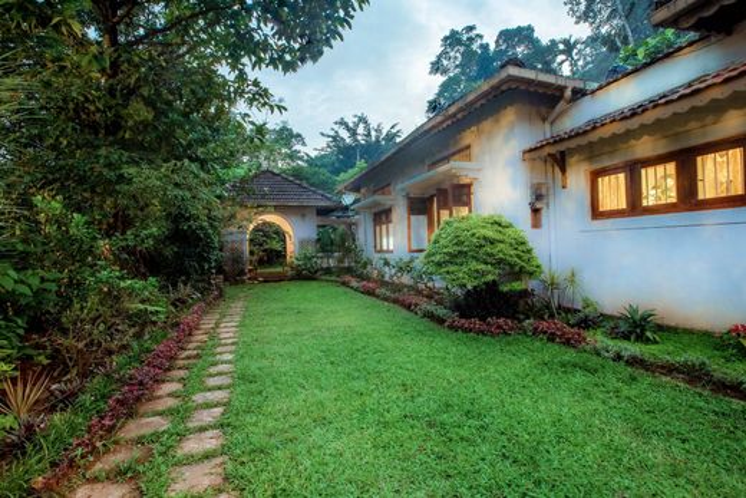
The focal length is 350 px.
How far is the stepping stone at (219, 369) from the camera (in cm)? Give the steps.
Edge pixels: (207, 369), (233, 367)
Physical size ≈ 31.9 cm
Apparent size = sqrt((233 - 207)^2 + (369 - 367)^2) = 26 px
Depth = focal length * physical size / apparent size = 350 * 31.9 / 26 = 429.4 cm
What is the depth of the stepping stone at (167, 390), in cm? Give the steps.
Edge pixels: (152, 393), (182, 384)
Physical size ≈ 33.1 cm
Apparent size = sqrt((182 - 152)^2 + (393 - 384)^2) = 31 px
Depth = focal length * physical size / apparent size = 350 * 33.1 / 31 = 373.7 cm
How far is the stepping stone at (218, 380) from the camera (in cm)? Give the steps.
Edge pixels: (204, 382), (232, 380)
Physical size ≈ 30.7 cm
Apparent size = sqrt((232 - 204)^2 + (382 - 380)^2) = 28 px
Depth = focal length * physical size / apparent size = 350 * 30.7 / 28 = 383.8 cm
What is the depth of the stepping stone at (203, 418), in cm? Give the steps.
Edge pixels: (187, 421), (222, 414)
Physical size ≈ 30.6 cm
Apparent size = sqrt((222 - 187)^2 + (421 - 414)^2) = 36 px
Depth = focal length * physical size / apparent size = 350 * 30.6 / 36 = 297.5 cm
